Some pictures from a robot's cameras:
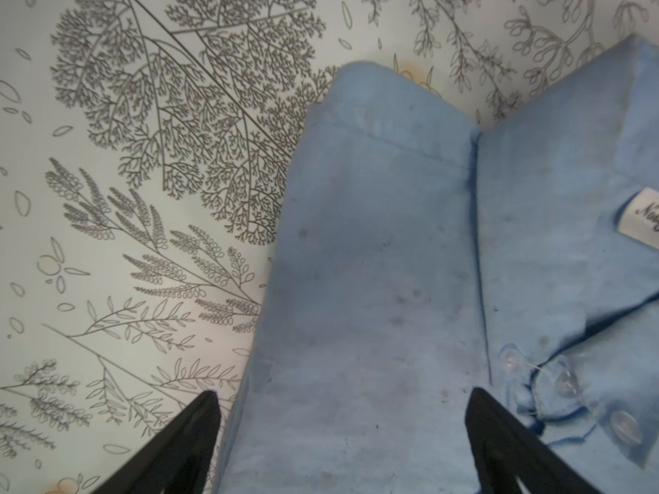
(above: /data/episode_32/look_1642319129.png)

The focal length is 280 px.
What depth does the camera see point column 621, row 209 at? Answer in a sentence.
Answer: The depth is 110 mm.
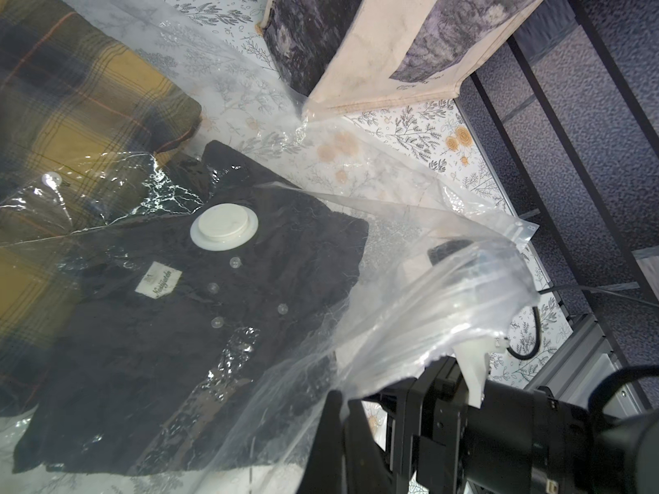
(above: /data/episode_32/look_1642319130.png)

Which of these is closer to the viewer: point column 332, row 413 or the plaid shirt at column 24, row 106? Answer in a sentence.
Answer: The nearer one is point column 332, row 413.
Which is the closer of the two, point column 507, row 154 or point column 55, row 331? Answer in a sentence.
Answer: It looks like point column 55, row 331 is nearer.
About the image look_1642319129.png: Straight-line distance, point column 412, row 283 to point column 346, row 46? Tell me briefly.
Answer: Roughly 100 mm.
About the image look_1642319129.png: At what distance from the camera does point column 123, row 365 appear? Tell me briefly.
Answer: 130 mm, roughly.
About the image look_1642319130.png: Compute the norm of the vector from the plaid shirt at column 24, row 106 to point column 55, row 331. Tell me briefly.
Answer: Just about 183 mm.
